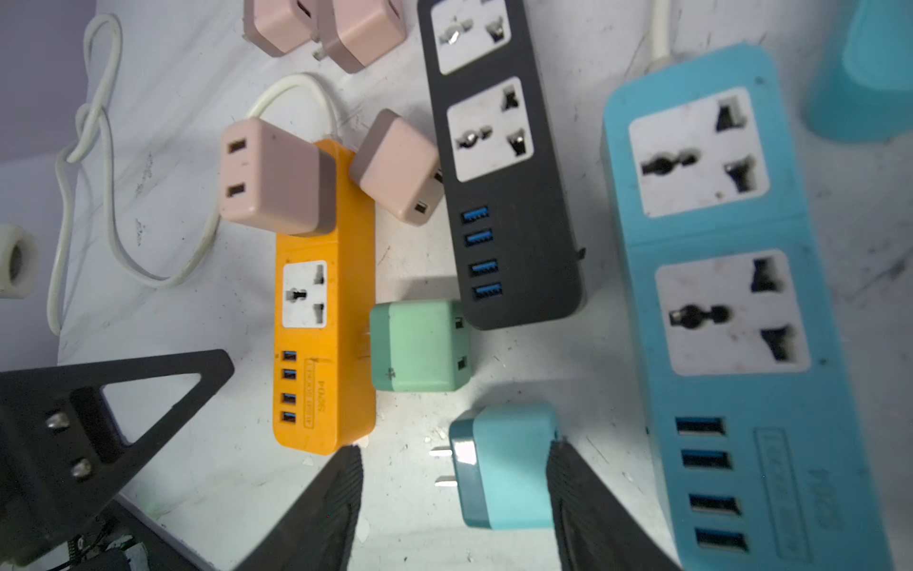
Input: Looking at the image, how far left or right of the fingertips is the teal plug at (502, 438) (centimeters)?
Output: right: 2.2 cm
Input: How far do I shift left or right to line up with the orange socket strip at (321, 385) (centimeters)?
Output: left: 6.6 cm
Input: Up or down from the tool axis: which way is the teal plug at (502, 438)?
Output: down
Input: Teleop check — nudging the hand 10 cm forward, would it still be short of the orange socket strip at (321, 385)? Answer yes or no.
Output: no
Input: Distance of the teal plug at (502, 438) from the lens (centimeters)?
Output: 13.1 cm
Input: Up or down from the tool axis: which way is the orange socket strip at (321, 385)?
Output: down
